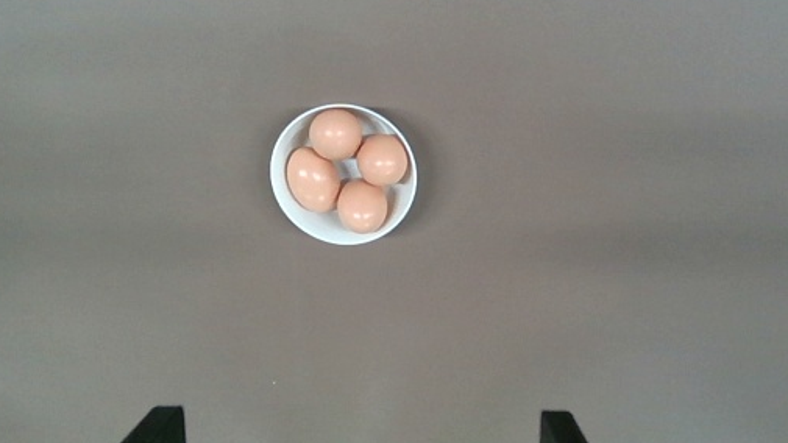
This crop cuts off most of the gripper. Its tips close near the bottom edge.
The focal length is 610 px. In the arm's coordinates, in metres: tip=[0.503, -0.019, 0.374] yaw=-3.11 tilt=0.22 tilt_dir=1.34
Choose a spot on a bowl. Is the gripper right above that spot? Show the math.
Bowl: pixel (344, 172)
Where the gripper would land: (415, 131)
Offset right in the picture ≈ -0.060 m
Offset up in the picture ≈ -0.032 m
Picture right, in the arm's axes = (cos(yaw), sin(yaw)) = (cos(-3.11), sin(-3.11)) = (-1.000, -0.032)
Picture up, in the arm's axes = (-sin(yaw), cos(yaw)) = (0.032, -1.000)
Move = offset right × picture right + offset up × picture up = -0.060 × (-1.000, -0.032) + (-0.032) × (0.032, -1.000) = (0.059, 0.034) m
New position = tip + move = (0.503, -0.019) + (0.059, 0.034) = (0.562, 0.015) m
Distance to move = √(0.059² + 0.034²) = 0.068 m
Lined up (within 0.02 m)? 0.068 ≥ 0.02, so no
